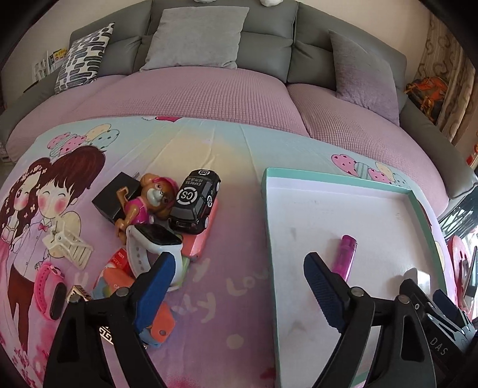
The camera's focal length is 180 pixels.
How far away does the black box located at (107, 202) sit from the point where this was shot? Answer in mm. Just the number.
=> 150
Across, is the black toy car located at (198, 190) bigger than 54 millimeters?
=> no
